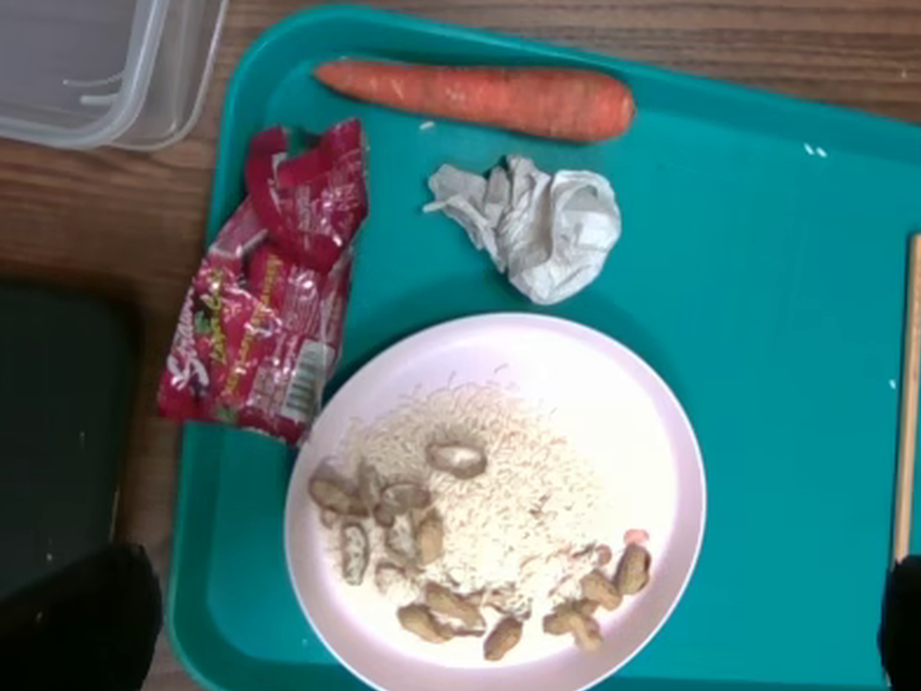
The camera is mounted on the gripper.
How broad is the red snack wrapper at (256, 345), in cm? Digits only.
6
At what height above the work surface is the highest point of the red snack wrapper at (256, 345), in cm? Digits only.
3
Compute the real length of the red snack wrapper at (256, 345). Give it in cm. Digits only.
11
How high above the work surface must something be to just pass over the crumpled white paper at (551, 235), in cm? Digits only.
3
